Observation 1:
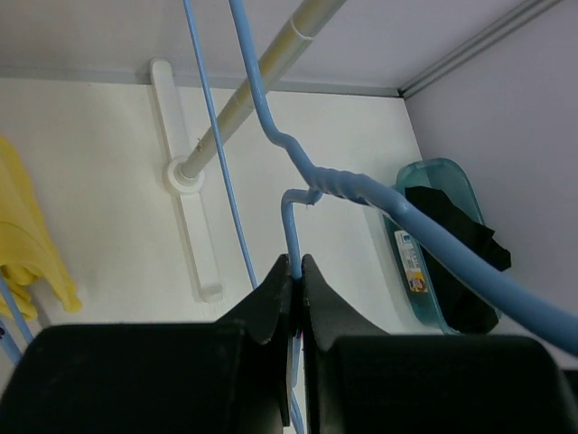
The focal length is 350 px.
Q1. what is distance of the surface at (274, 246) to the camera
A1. In camera coordinates, the surface at (274, 246) has a depth of 59.2 centimetres.

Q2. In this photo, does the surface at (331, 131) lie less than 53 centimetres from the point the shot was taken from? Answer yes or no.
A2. No.

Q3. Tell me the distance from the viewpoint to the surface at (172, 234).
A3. Measured from the camera, the surface at (172, 234) is 50.8 centimetres away.

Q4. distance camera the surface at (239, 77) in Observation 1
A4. The z-distance from the camera to the surface at (239, 77) in Observation 1 is 63.4 centimetres.

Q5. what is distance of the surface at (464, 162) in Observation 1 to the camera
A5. The surface at (464, 162) in Observation 1 sits 82.8 centimetres from the camera.

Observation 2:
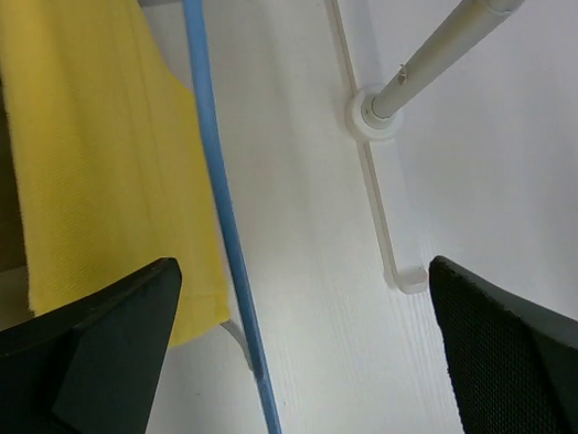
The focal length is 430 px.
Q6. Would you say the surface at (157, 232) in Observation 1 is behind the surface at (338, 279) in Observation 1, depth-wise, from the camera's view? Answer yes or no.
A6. No.

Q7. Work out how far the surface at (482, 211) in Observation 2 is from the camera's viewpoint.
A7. The distance between the camera and the surface at (482, 211) in Observation 2 comes out to 46.6 centimetres.

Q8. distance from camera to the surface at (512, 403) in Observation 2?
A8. Along the camera's viewing axis, the surface at (512, 403) in Observation 2 is 8.9 centimetres out.

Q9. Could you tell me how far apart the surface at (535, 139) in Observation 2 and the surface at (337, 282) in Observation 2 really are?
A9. The surface at (337, 282) in Observation 2 lies at a distance from the surface at (535, 139) in Observation 2 of about 27.7 centimetres.

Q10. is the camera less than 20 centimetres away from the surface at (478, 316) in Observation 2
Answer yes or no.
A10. Yes.

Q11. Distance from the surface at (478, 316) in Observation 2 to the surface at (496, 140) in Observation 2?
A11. The real-world distance between the surface at (496, 140) in Observation 2 and the surface at (478, 316) in Observation 2 is approximately 42.3 centimetres.

